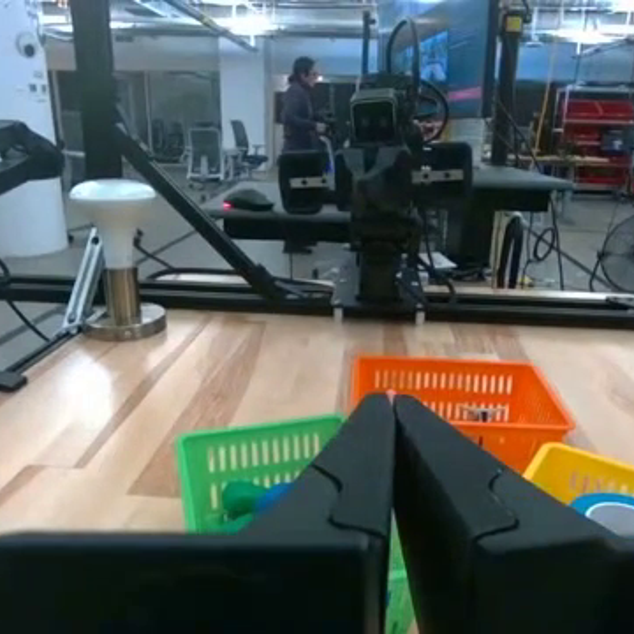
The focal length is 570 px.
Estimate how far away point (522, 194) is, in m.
1.15
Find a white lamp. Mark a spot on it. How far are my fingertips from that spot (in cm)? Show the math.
Where the fingertips would meet: at (393, 417), depth ≈ 10.9 cm
White lamp: at (111, 199), depth ≈ 61.6 cm
Ahead = object depth − fingertip depth = 61.6 − 10.9 = 50.7 cm
Right of the fingertips ≈ -25.5 cm
Down from the fingertips ≈ -14.9 cm
Distance = √(ahead² + right² + down²) = √(50.7² + (-25.5)² + (-14.9)²) = 58.7 cm
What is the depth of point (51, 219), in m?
3.62
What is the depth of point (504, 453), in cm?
39.2
